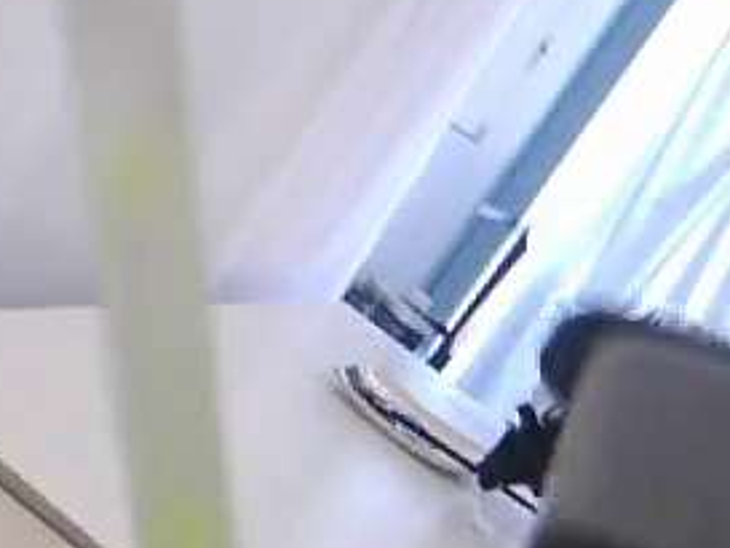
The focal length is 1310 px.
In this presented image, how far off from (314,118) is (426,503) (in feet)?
2.045

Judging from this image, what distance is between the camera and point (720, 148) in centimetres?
370.8

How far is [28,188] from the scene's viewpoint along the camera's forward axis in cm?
139.4

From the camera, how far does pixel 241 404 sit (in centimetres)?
159.7

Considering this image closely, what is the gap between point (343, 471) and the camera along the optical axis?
1603 mm

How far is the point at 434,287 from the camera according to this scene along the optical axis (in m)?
5.258

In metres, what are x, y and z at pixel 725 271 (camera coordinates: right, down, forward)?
(0.970, -0.004, 3.671)

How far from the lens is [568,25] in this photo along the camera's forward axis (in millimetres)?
4772

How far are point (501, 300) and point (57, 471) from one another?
2925 mm

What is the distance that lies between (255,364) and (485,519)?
1.252 feet

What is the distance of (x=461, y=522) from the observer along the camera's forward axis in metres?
1.724

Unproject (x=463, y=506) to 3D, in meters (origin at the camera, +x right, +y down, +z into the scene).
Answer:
(0.136, 0.322, 1.822)

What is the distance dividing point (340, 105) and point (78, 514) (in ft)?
3.690

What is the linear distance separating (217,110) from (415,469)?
0.570 meters

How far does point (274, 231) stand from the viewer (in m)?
2.125

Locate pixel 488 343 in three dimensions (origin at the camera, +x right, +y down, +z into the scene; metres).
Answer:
(0.360, 0.206, 3.905)

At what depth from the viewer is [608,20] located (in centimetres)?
529.8

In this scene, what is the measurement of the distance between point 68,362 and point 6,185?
197 mm

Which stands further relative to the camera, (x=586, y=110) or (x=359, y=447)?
(x=586, y=110)
